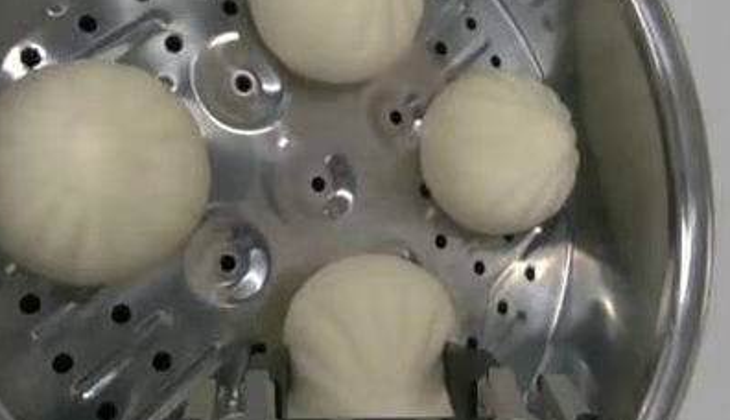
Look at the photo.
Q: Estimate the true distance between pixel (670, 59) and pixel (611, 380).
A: 14.0cm
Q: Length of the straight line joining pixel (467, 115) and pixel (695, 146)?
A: 10.1cm
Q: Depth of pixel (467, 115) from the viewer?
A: 26.4cm
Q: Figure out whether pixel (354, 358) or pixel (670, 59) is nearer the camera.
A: pixel (354, 358)
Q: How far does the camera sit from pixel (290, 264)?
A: 24.7cm
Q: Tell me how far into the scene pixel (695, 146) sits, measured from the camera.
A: 26.8cm
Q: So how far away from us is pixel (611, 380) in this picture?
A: 25.8cm
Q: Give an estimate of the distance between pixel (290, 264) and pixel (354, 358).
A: 4.8cm
